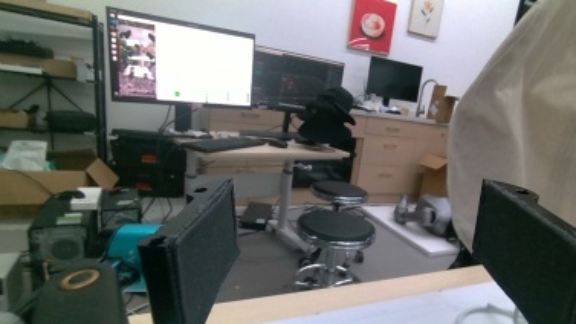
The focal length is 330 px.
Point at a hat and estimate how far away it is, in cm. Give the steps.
Position in the image: (324, 116)
Endpoints: (326, 89), (326, 142)
Size in pixels = 142 - 89 = 53 px
Physical size: about 26.4 cm
Distance = focal length * physical size / size in pixels = 330 * 26.4 / 53 = 164.4 cm
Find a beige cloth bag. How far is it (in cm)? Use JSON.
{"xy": [549, 123], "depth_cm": 24.1}
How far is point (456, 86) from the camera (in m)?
3.743
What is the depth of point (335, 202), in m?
1.681
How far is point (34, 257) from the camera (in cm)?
112.2
